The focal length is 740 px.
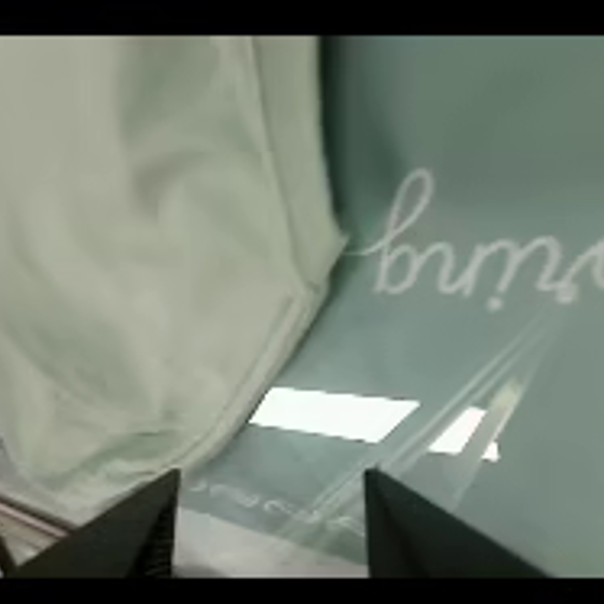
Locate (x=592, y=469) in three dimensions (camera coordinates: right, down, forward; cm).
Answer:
(8.1, 4.7, 20.9)

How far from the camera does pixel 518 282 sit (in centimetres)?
19.9

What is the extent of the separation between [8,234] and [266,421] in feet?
0.507

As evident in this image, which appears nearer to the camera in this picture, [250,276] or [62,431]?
[250,276]

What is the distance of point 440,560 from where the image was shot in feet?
0.460

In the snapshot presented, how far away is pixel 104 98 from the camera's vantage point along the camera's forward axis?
0.261m

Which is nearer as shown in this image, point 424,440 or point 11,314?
point 424,440

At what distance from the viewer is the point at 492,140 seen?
18.9 cm

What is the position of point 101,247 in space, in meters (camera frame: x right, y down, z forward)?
(-0.083, -0.023, 0.304)

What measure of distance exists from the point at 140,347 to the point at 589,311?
0.194 meters

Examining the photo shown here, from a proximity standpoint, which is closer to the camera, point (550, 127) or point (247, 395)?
point (550, 127)

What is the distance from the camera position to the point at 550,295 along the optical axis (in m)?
0.195

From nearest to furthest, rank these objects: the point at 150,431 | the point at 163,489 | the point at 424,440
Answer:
the point at 163,489 < the point at 424,440 < the point at 150,431

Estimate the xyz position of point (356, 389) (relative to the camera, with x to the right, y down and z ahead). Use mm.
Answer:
(19, 30, 256)

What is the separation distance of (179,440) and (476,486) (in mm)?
146

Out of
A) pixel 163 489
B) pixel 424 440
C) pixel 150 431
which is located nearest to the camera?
pixel 163 489

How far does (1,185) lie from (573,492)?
10.42 inches

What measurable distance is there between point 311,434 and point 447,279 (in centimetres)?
9.7

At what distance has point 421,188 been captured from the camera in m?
0.207

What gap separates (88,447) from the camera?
1.244 feet

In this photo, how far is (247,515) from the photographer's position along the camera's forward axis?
0.336m

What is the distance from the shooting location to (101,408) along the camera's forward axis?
0.360m
